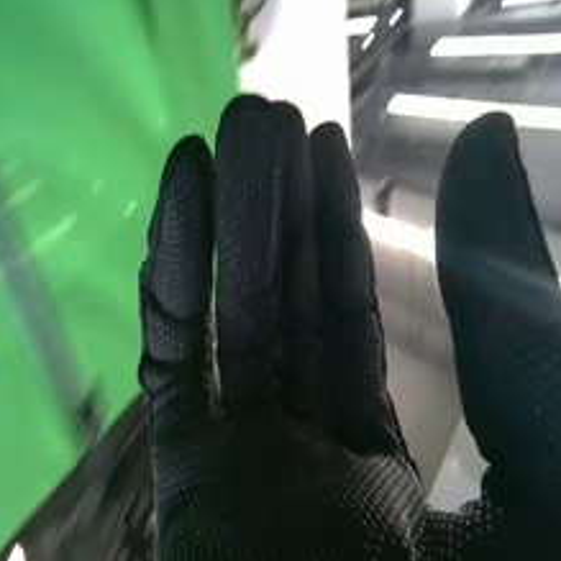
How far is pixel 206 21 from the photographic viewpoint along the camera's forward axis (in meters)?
1.212

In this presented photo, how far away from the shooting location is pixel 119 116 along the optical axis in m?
1.054

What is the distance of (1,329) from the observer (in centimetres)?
96.3

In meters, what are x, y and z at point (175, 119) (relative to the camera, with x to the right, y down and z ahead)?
(-0.429, -0.371, 1.185)

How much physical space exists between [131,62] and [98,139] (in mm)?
195

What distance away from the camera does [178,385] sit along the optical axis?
90 mm

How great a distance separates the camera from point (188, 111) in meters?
1.215

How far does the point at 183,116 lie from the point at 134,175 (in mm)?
236

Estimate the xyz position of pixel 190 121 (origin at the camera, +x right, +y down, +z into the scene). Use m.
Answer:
(-0.380, -0.379, 1.230)

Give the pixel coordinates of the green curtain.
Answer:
(85,226)

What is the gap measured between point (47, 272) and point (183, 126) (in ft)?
1.870

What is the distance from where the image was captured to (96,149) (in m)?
1.031

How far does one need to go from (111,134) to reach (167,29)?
30.7cm

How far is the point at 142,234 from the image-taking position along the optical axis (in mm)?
1195

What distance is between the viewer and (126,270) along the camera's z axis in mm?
1182
